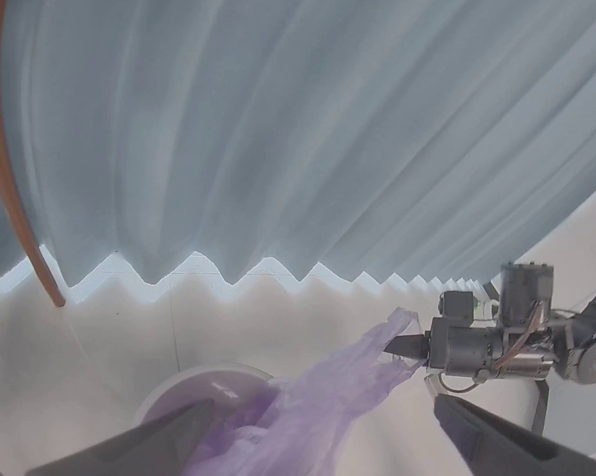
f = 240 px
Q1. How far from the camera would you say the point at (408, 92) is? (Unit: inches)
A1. 17.9 in.

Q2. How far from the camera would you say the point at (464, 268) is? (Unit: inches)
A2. 49.2 in.

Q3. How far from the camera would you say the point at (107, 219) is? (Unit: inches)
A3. 16.7 in.

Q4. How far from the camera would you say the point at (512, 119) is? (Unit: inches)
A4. 18.8 in.

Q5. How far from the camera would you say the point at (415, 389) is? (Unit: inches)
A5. 26.3 in.

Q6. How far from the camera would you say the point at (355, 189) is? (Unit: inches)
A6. 23.9 in.

